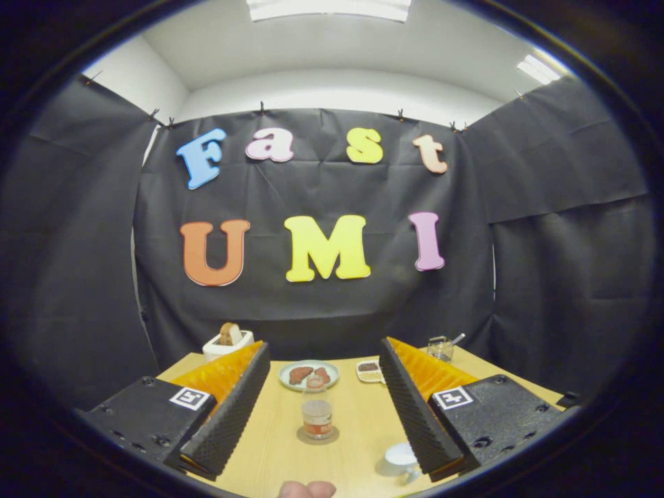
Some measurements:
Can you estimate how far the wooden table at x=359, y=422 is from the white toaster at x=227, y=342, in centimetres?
around 46.7cm
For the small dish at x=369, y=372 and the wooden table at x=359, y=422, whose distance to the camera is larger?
the small dish
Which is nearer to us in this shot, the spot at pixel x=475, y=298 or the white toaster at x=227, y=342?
the white toaster at x=227, y=342
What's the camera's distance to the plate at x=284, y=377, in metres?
around 0.603m
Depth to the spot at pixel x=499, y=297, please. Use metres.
around 0.966m
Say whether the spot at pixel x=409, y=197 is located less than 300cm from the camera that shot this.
yes
